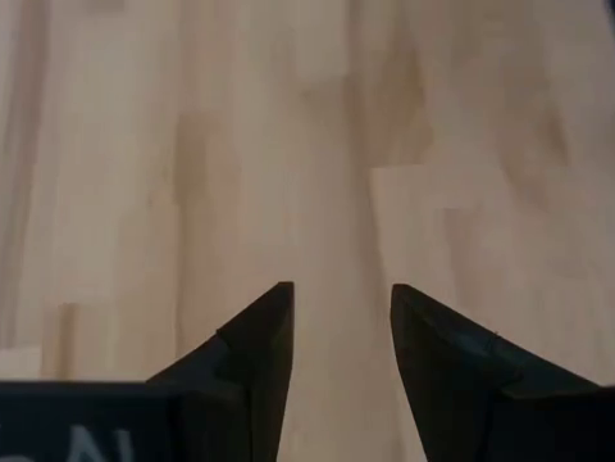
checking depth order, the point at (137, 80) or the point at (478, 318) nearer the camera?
The point at (478, 318), I think.
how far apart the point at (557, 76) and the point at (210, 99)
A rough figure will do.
26 centimeters or so.
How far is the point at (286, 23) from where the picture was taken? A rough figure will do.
About 34 centimeters.
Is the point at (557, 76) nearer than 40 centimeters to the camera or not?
yes
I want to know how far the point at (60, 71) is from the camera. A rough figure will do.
34 centimeters.
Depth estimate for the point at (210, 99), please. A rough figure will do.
Maybe 32 centimeters.
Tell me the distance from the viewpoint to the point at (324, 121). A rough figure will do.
Estimated at 31 centimeters.
